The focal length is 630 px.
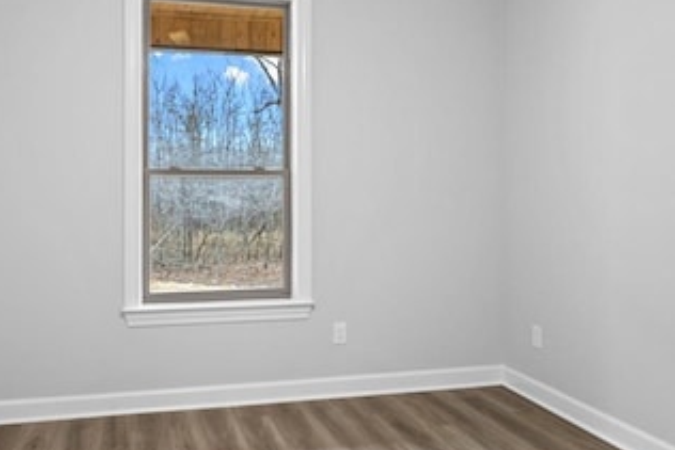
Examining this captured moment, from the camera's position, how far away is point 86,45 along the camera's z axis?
3258mm

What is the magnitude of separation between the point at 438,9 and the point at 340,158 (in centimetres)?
114

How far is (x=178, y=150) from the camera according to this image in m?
3.59

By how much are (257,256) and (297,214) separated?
1.19 ft

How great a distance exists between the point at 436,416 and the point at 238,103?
2.09m

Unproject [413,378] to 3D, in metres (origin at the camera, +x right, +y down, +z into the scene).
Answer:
(0.44, 0.92, 3.99)

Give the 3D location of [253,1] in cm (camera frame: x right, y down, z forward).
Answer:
(-51, -133, 365)

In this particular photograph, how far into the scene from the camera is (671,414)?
9.70ft

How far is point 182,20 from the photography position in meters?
3.57

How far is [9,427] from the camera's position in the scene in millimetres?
3177

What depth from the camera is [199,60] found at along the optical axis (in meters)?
3.62

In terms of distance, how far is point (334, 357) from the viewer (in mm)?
3832

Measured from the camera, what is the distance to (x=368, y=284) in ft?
12.7

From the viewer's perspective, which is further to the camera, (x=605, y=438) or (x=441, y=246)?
(x=441, y=246)

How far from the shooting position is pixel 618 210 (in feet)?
10.6

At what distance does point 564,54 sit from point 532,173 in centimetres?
71

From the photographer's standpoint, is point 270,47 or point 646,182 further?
point 270,47

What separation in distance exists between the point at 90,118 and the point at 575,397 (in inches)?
117

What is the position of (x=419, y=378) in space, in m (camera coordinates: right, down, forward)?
(0.48, 0.93, 4.00)

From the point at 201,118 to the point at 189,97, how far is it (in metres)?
0.14
